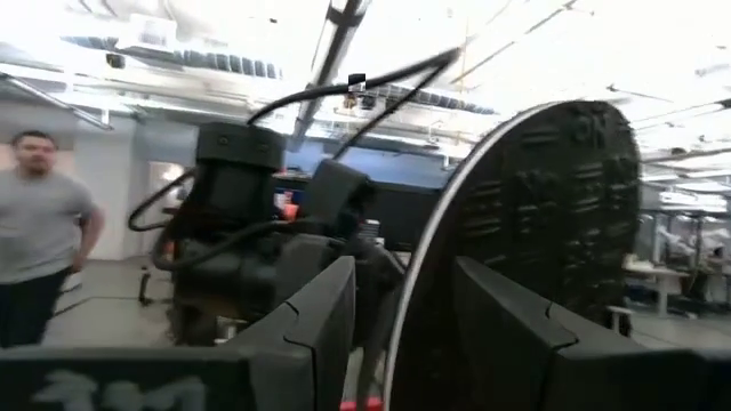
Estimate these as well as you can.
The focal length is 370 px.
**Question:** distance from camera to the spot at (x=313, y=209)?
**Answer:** 0.25 metres.

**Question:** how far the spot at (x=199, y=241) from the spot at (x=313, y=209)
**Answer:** They're about 0.09 metres apart.

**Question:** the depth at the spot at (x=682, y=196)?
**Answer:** Estimated at 5.20 metres.

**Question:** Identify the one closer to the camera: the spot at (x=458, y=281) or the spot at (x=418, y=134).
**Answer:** The closer one is the spot at (x=458, y=281).

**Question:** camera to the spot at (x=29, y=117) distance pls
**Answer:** The depth is 4.40 metres.

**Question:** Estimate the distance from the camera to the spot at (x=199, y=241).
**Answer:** Somewhere near 0.26 metres.

